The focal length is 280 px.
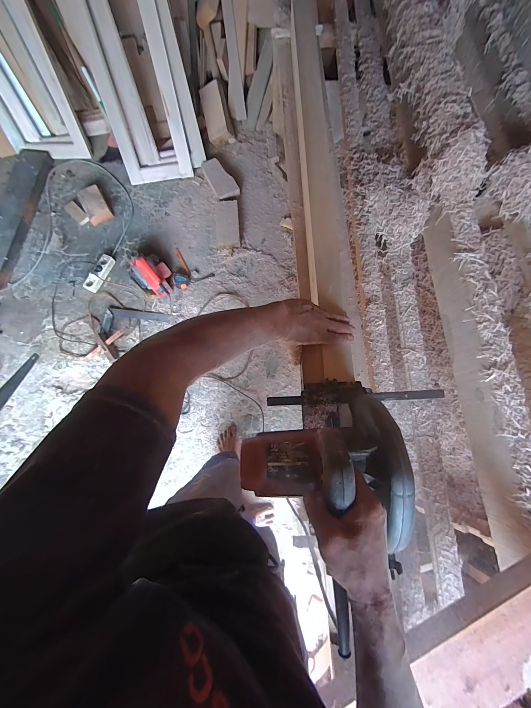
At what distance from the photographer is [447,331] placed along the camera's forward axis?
2.518 ft

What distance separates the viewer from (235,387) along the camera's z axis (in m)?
1.331

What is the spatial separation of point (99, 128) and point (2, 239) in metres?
0.890

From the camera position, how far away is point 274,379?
1.331 meters

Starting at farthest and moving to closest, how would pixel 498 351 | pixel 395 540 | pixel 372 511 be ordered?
pixel 498 351 → pixel 395 540 → pixel 372 511

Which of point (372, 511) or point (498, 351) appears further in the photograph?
point (498, 351)

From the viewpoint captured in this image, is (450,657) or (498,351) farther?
(498,351)

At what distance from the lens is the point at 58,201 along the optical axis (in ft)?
5.151

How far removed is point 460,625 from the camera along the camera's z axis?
481 mm

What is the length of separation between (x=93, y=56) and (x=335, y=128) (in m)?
1.146

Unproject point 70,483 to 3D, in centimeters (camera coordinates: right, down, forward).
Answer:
(-13.7, 9.1, 19.9)

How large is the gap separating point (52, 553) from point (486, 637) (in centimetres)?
66.8

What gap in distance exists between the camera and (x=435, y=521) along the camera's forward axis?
65.3cm

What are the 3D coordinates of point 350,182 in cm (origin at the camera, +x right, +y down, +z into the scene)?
(25.6, -51.9, 85.8)

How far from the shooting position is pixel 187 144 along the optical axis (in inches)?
59.59

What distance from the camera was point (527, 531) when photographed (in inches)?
21.63

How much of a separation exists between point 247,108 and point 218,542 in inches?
81.47

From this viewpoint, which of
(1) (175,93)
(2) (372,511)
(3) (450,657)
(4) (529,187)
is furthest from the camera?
(1) (175,93)

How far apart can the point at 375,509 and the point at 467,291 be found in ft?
2.016

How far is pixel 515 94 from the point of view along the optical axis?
833mm

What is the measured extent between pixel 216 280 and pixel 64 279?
769 mm

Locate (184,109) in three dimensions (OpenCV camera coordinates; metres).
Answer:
(-0.407, -1.232, 1.428)

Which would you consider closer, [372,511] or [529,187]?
[372,511]
